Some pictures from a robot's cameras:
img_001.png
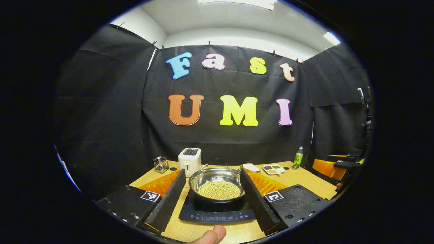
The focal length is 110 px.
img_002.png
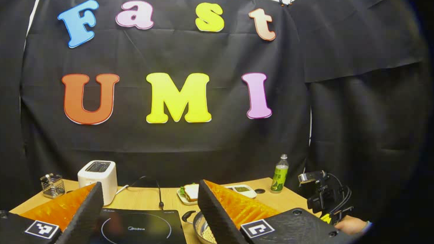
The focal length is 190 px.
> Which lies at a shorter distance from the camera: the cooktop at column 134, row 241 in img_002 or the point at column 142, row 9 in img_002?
the cooktop at column 134, row 241 in img_002
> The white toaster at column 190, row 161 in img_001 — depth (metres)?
0.573 metres
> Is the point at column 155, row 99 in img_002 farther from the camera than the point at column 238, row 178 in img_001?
yes
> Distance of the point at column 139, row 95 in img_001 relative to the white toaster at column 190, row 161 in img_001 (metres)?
0.809 metres
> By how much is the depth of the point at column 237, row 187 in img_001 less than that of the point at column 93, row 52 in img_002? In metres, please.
0.375 metres
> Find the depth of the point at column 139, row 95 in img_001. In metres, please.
0.792 metres
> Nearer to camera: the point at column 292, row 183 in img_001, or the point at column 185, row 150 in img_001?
the point at column 292, row 183 in img_001
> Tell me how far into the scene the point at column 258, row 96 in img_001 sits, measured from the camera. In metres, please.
0.961 metres
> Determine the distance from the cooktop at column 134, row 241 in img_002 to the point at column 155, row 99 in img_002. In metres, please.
0.775 metres
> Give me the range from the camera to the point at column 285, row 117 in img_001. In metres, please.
0.929 metres
